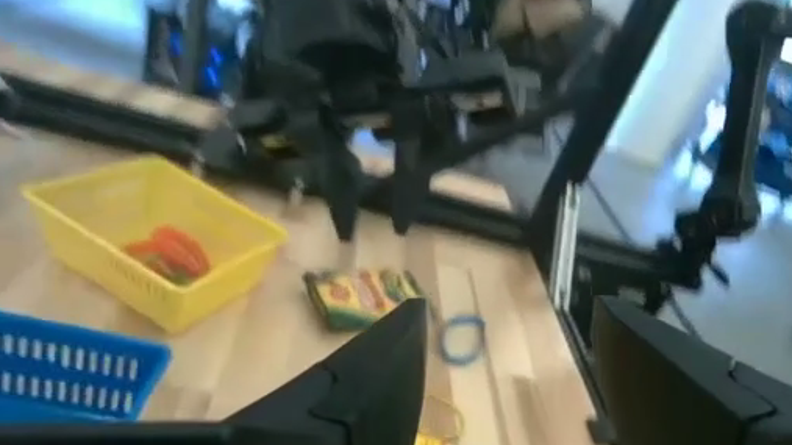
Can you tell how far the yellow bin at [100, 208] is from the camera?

41.5 centimetres

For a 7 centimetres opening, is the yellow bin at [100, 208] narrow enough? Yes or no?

no

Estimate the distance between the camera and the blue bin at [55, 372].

28.7 centimetres

